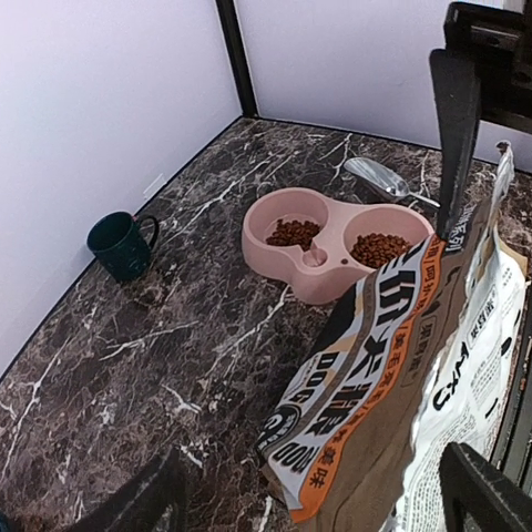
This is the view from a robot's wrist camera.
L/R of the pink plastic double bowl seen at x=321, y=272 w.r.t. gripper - Right.
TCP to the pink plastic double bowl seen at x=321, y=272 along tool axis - 38.6 cm.
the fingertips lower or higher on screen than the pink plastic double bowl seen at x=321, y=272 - Lower.
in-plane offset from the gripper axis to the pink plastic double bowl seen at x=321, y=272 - Right: 1.5 cm, down: 11.8 cm.
